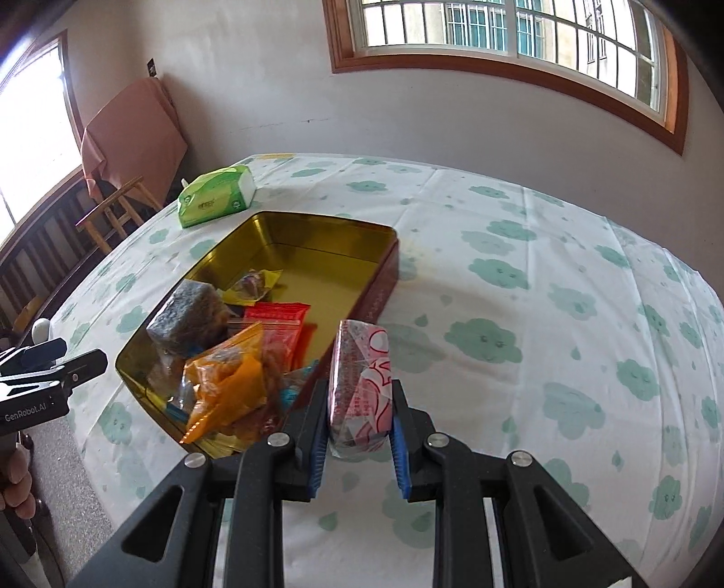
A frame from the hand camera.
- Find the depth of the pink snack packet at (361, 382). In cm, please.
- 10.0 cm
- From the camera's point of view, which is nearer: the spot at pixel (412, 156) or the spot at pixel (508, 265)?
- the spot at pixel (508, 265)
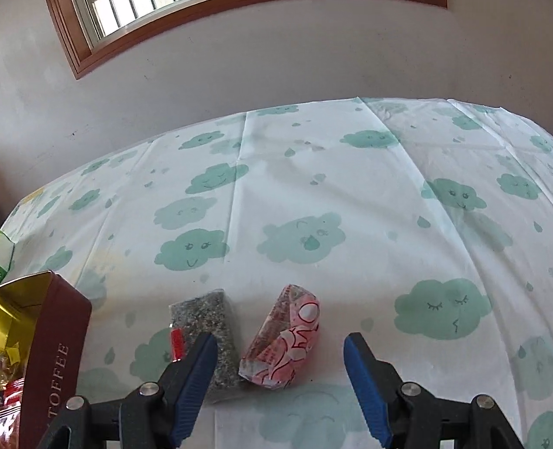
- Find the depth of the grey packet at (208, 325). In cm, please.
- 13.3 cm
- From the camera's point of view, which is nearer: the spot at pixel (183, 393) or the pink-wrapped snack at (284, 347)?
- the spot at pixel (183, 393)
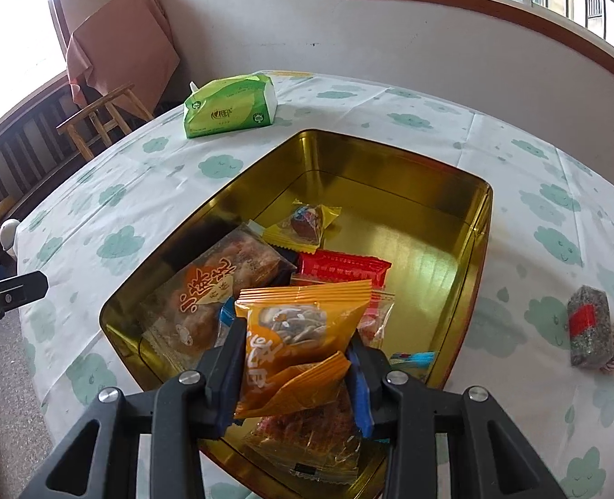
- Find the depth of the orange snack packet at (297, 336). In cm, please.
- 9.5 cm
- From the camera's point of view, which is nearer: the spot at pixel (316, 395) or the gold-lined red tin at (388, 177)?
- the spot at pixel (316, 395)
